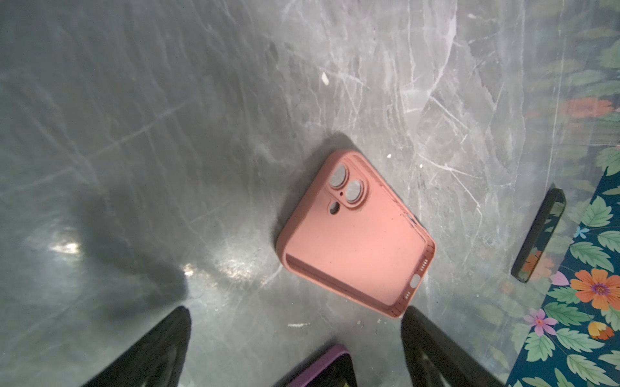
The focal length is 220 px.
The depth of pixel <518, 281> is 391 mm.
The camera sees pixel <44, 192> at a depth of 74 mm.
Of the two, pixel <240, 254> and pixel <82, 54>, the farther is pixel <240, 254>.
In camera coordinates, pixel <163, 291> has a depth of 100 mm.
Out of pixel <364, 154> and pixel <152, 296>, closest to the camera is pixel <152, 296>.
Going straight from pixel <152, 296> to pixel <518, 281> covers 561 mm.
